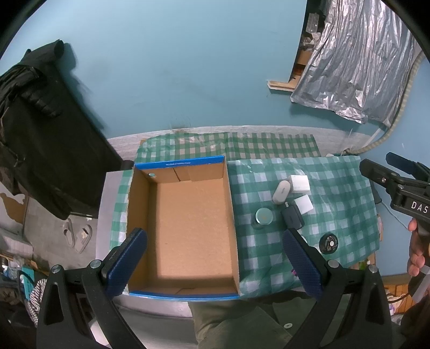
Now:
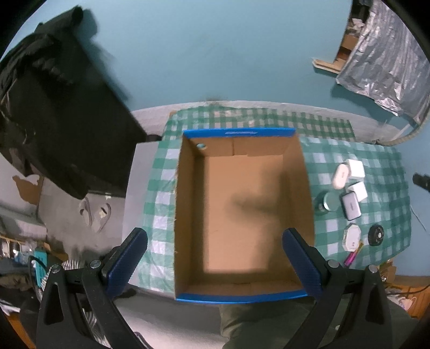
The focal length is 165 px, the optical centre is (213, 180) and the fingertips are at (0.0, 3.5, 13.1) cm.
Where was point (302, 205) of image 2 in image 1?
[231, 221]
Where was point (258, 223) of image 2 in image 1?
[201, 237]
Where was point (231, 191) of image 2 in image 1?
[179, 211]
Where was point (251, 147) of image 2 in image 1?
[192, 174]
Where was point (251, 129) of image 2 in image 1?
[186, 160]
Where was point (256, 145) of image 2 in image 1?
[195, 172]
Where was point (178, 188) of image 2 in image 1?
[129, 209]
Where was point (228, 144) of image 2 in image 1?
[171, 172]
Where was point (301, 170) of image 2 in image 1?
[228, 191]
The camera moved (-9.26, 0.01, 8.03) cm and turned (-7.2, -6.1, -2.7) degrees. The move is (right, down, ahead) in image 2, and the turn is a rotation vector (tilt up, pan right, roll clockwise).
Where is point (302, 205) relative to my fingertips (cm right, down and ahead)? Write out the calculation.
In image 1: (231, 221)
Lens distortion: too large to triangulate
Depth: about 27.6 cm
Right of the camera: about 16.6 cm
Down from the camera: about 4.6 cm
From the fingertips = (right, down, depth) - fingertips = (16.6, 4.6, 27.6) - (0.0, 3.5, 13.1) = (16.6, 1.1, 14.5) cm
If I closed now, would that point be between the fingertips? no
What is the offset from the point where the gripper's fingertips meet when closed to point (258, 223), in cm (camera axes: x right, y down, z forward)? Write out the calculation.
In image 1: (201, 237)
Lens distortion: too large to triangulate
Depth: about 34.1 cm
Right of the camera: about 9.7 cm
Down from the camera: about 9.2 cm
From the fingertips = (right, down, depth) - fingertips = (9.7, 9.2, 34.1) - (0.0, 3.5, 13.1) = (9.7, 5.7, 21.0) cm
If I closed now, would that point be between the fingertips? no
